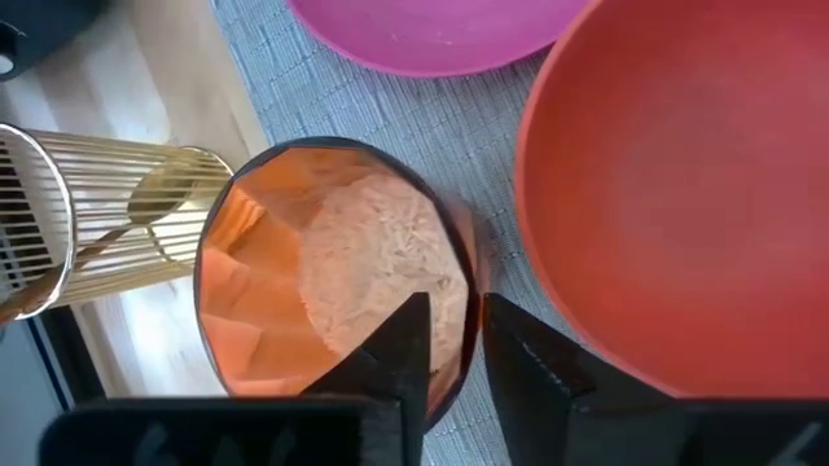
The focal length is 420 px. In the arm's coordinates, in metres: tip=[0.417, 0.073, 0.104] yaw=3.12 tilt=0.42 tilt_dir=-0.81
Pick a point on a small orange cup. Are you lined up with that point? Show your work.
Small orange cup: pixel (324, 271)
Where the gripper would land: (503, 264)
Error right in the image ≈ -0.048 m
Error up in the image ≈ 0.007 m
Image right, in the arm's axes = (cos(yaw), sin(yaw)) = (cos(3.12), sin(3.12)) = (-1.000, 0.022)
Image up, in the arm's axes = (-sin(yaw), cos(yaw)) = (-0.022, -1.000)
Move = error right × image right + error up × image up = -0.048 × (-1.000, 0.022) + 0.007 × (-0.022, -1.000) = (0.048, -0.008) m
Goal = tip + move = (0.417, 0.073) + (0.048, -0.008) = (0.465, 0.065) m
Distance to move = √(0.048² + (-0.008)²) = 0.049 m
Lined up (within 0.02 m)? 0.049 ≥ 0.02, so no
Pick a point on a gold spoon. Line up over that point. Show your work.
Gold spoon: pixel (163, 201)
Where the gripper would land: (503, 264)
Error right in the image ≈ -0.165 m
Error up in the image ≈ 0.032 m
Image right, in the arm's axes = (cos(yaw), sin(yaw)) = (cos(3.12), sin(3.12)) = (-1.000, 0.022)
Image up, in the arm's axes = (-sin(yaw), cos(yaw)) = (-0.022, -1.000)
Move = error right × image right + error up × image up = -0.165 × (-1.000, 0.022) + 0.032 × (-0.022, -1.000) = (0.164, -0.036) m
Goal = tip + move = (0.417, 0.073) + (0.164, -0.036) = (0.581, 0.037) m
Distance to move = √(0.164² + (-0.036)²) = 0.168 m
Lined up to begin with (within 0.02 m)? 0.168 ≥ 0.02, so no
